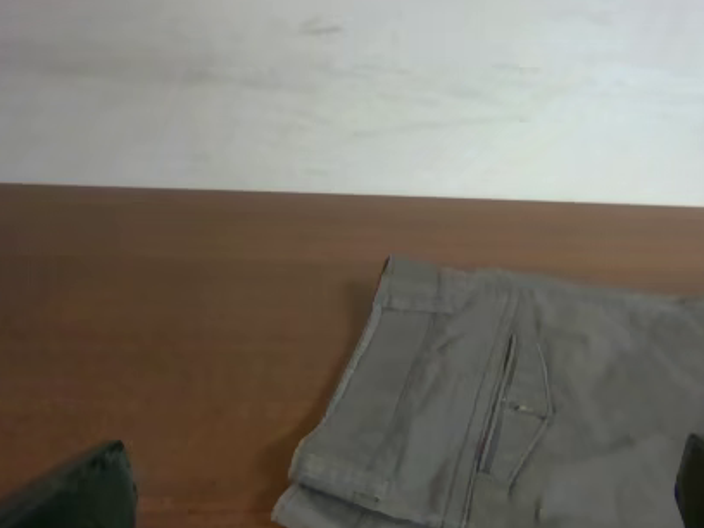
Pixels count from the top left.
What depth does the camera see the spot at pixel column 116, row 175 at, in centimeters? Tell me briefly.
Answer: Somewhere near 62.4 cm.
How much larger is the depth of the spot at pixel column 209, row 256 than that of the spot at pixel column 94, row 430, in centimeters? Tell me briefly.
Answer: About 17.4 cm further away.
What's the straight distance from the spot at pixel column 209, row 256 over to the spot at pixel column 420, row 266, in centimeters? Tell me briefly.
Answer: 18.4 cm
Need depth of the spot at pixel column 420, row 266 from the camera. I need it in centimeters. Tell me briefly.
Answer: Somewhere near 48.8 cm.
